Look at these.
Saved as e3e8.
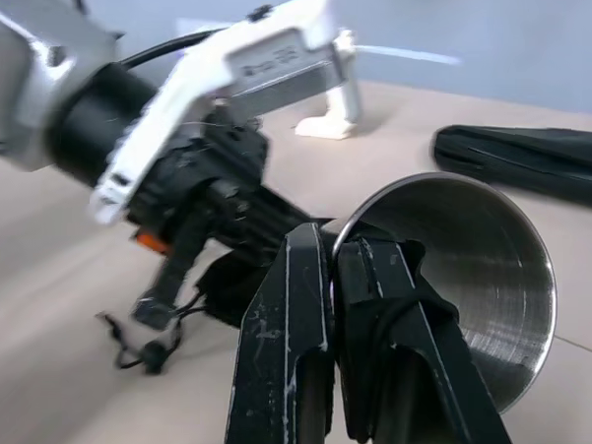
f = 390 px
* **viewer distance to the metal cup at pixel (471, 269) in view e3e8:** 12.1cm
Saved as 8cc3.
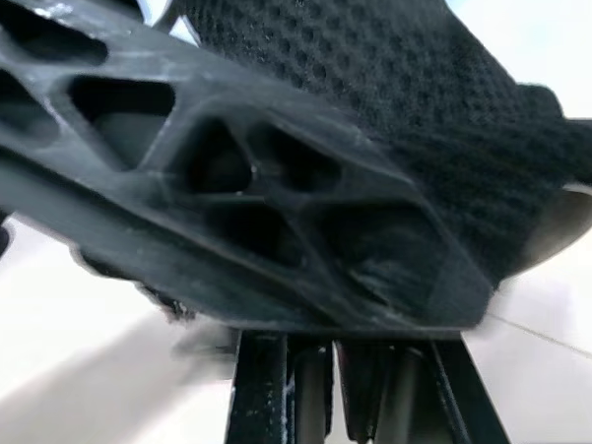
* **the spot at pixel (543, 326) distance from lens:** 17.3cm
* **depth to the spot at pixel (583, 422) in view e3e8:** 18.4cm
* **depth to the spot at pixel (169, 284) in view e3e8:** 14.2cm
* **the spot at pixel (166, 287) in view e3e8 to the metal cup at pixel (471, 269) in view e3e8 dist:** 10.5cm
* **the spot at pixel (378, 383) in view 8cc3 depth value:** 6.9cm
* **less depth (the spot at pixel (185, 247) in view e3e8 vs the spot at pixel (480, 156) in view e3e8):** The spot at pixel (185, 247) in view e3e8
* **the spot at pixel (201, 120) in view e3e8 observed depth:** 14.4cm
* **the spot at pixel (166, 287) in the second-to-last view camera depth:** 14.1cm
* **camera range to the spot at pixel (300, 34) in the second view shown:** 6.6cm
